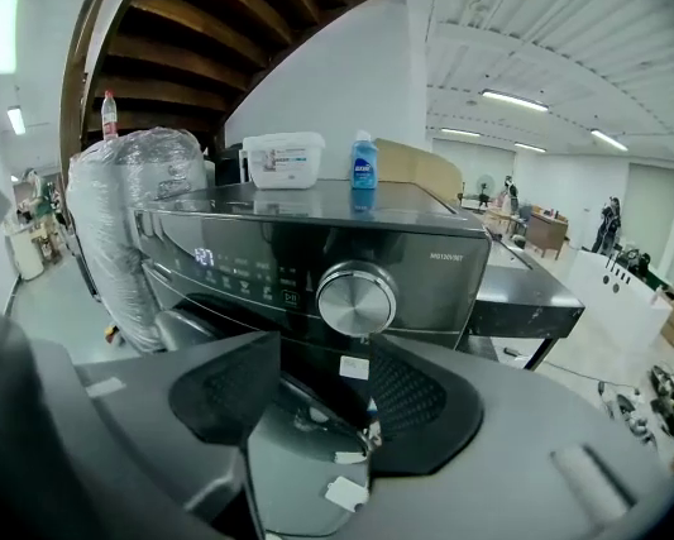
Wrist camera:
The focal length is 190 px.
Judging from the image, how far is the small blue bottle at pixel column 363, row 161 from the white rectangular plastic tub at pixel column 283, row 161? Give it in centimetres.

15.4 centimetres

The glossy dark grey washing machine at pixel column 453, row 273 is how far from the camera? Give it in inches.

5.4 inches

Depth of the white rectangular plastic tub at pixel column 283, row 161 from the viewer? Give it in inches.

12.4 inches

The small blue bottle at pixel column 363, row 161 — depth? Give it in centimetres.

32.6 centimetres

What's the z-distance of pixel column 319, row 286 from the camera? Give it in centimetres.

15.0 centimetres

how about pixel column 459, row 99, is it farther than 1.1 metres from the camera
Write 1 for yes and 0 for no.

1

